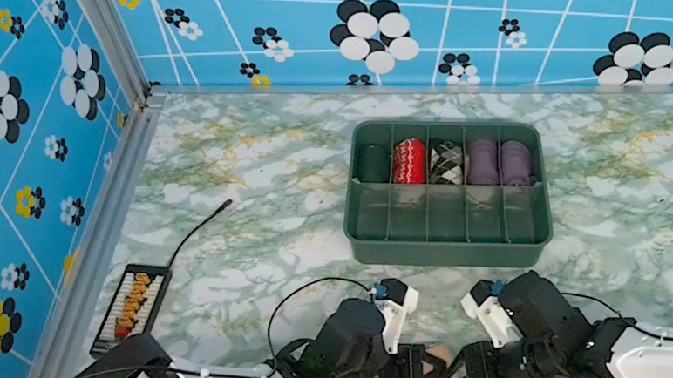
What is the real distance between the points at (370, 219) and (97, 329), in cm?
42.8
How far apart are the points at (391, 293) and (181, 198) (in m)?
0.452
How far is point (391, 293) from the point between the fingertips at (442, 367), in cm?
13.5
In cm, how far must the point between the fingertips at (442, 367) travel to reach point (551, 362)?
21.2
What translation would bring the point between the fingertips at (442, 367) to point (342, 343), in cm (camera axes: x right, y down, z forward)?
-11.7, -8.6, -17.9
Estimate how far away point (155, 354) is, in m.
0.495
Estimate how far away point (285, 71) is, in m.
1.224
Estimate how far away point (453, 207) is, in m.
1.045
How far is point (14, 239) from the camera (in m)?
0.902
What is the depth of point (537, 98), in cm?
121.3
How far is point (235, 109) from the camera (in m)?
1.200
